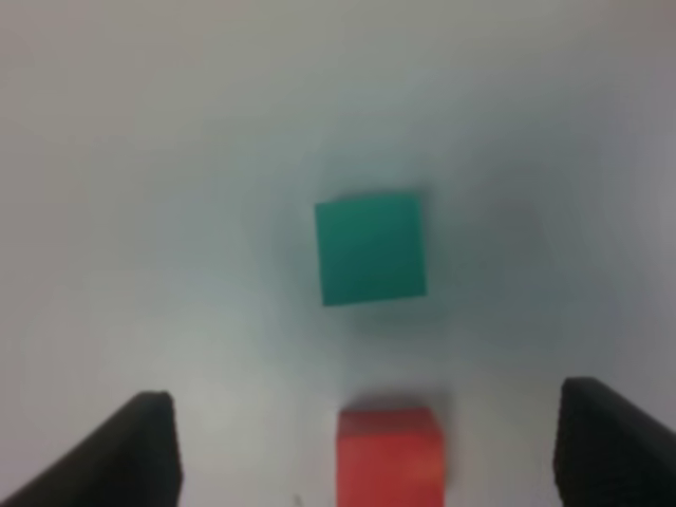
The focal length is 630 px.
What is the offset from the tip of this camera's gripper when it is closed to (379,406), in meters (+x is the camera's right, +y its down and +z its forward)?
(0.013, 0.030, 0.140)

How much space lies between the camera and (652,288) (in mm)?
256

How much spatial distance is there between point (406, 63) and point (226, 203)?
0.095 m

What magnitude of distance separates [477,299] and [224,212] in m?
0.110

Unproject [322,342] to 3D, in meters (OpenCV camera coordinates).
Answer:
(-0.005, 0.035, 0.260)

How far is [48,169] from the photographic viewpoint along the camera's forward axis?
0.875 feet

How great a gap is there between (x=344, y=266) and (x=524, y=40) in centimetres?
12.4

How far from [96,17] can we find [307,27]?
89mm

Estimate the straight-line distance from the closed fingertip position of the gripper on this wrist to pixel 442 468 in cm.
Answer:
12.0

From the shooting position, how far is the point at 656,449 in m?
0.089

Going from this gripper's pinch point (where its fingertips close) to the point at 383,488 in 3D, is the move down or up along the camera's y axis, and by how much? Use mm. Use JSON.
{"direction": "down", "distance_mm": 50}

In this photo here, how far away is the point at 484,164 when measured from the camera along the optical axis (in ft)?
0.860

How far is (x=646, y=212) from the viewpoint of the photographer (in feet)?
0.847

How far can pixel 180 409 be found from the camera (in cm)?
25.9

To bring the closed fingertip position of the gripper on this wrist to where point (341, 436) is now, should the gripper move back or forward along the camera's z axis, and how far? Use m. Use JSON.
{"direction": "forward", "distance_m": 0.111}

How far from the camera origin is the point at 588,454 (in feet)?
0.352

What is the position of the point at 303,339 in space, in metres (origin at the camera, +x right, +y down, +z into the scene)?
(-0.013, 0.033, 0.260)

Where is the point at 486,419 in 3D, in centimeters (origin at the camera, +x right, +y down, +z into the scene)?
(6.0, 6.5, 25.6)

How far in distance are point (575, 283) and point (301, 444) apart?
0.128m

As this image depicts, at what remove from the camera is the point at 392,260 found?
22.9 centimetres

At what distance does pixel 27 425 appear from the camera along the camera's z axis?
26.0cm

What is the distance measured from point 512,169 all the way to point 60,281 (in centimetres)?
19.1
